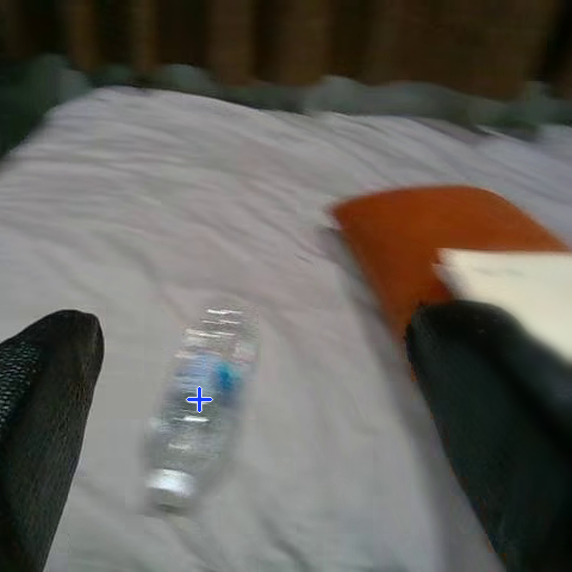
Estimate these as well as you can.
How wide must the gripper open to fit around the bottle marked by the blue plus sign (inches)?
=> 2.6
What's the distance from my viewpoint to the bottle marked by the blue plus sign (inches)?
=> 16.8
